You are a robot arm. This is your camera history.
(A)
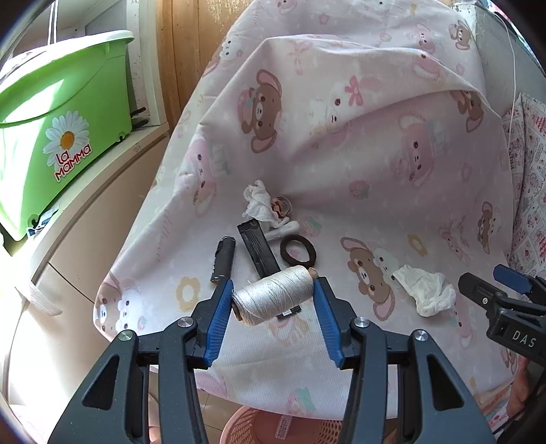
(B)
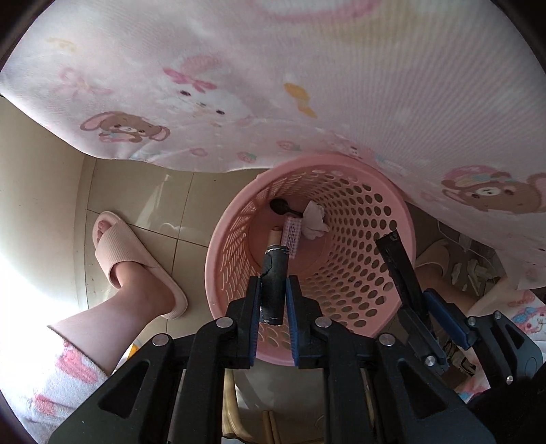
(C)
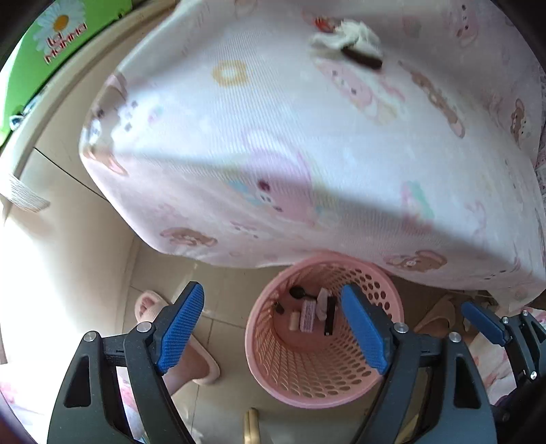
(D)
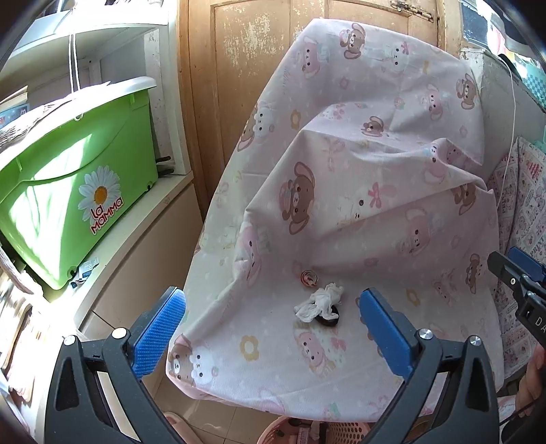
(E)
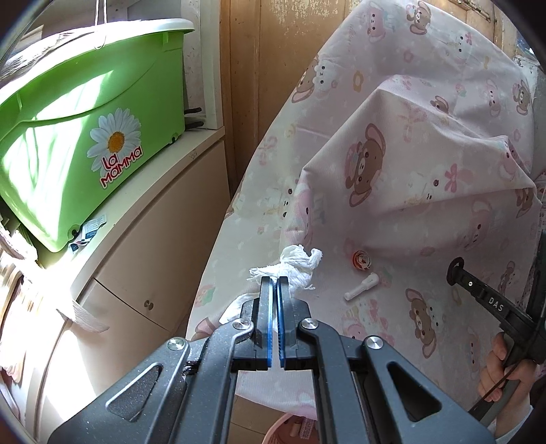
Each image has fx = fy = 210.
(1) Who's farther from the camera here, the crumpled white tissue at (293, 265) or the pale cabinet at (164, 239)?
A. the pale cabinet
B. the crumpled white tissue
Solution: A. the pale cabinet
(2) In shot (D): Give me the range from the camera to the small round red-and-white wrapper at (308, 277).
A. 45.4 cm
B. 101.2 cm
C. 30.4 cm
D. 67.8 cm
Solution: C. 30.4 cm
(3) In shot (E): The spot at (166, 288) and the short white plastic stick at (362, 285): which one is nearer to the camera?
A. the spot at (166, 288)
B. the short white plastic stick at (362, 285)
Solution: B. the short white plastic stick at (362, 285)
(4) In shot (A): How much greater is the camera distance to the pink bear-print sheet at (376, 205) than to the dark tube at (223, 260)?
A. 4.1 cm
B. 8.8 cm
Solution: A. 4.1 cm
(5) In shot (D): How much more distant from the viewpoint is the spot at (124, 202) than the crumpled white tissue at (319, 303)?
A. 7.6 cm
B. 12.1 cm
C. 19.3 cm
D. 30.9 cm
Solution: B. 12.1 cm
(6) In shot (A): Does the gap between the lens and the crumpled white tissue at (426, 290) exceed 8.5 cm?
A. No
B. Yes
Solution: B. Yes
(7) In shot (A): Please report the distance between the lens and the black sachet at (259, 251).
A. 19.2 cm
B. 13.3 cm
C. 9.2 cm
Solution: A. 19.2 cm
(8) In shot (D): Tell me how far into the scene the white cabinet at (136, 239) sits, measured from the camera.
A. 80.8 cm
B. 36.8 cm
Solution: B. 36.8 cm
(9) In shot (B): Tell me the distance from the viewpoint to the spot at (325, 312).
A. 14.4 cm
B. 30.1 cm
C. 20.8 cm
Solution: B. 30.1 cm
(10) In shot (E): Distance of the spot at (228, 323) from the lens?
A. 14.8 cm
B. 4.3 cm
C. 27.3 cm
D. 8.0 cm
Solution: D. 8.0 cm
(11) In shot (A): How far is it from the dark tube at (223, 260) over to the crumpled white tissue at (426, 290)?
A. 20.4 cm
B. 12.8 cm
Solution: A. 20.4 cm
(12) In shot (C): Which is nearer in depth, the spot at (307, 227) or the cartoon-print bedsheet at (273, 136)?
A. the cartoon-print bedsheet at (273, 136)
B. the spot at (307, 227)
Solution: A. the cartoon-print bedsheet at (273, 136)
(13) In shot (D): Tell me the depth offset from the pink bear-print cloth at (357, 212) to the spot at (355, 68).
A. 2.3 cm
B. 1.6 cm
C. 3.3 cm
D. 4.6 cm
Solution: D. 4.6 cm
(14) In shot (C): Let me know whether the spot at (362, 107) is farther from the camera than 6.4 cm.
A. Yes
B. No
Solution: A. Yes
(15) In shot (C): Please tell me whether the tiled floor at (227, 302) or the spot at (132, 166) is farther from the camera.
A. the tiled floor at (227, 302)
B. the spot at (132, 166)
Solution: A. the tiled floor at (227, 302)
